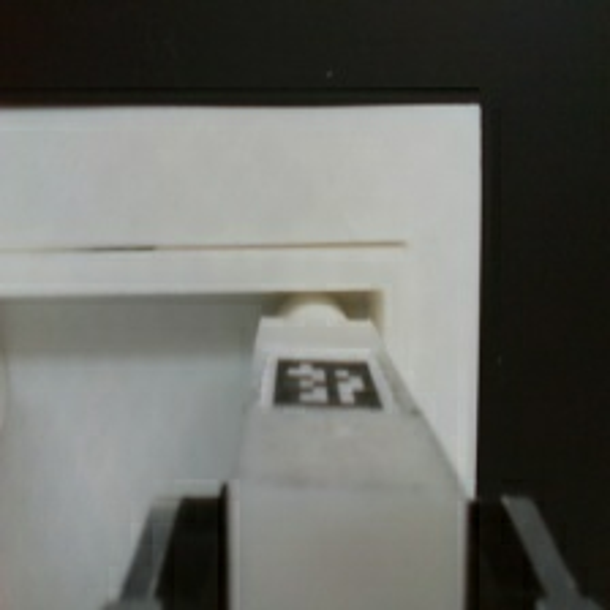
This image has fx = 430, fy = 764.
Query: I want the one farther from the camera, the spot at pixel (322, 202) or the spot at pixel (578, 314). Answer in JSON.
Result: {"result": "spot at pixel (578, 314)"}
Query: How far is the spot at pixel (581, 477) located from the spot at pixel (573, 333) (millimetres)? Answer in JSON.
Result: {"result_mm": 31}
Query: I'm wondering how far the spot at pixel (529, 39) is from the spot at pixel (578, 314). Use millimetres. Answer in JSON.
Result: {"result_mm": 57}
